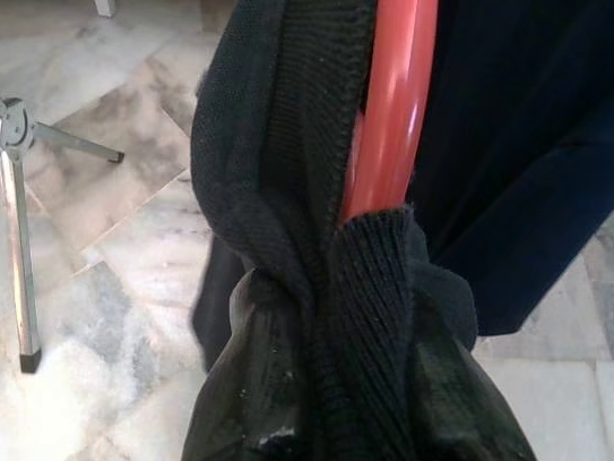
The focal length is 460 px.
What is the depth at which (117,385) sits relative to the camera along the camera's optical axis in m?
0.729

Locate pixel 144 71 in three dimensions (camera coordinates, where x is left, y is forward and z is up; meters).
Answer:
(0.410, 1.147, 0.397)

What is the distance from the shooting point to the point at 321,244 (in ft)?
0.248

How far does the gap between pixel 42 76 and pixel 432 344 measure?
128.6cm

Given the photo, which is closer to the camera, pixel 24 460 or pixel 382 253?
pixel 382 253

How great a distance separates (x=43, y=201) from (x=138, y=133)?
254 millimetres

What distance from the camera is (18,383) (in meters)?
0.710

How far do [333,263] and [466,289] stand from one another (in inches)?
2.14

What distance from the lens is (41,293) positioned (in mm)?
796

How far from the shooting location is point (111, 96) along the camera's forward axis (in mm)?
1085

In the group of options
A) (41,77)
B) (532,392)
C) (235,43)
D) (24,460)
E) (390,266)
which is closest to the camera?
(390,266)

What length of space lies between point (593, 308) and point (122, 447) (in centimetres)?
90.5

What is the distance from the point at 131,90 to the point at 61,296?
0.551 m

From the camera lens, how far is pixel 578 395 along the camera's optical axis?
2.723 ft

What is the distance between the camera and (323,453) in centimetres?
6.0

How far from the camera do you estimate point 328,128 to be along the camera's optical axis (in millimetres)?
76

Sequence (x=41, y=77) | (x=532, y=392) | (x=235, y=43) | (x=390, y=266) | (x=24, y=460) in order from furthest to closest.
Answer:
1. (x=41, y=77)
2. (x=532, y=392)
3. (x=24, y=460)
4. (x=235, y=43)
5. (x=390, y=266)

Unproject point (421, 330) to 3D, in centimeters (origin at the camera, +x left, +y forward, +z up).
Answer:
(-1.6, 6.5, -1.4)

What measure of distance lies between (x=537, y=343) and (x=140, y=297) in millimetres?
745

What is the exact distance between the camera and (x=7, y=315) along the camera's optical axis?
766mm

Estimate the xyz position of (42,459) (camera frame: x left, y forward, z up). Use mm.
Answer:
(397, 660, -343)

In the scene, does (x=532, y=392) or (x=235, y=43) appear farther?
(x=532, y=392)

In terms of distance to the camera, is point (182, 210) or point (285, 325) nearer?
point (285, 325)
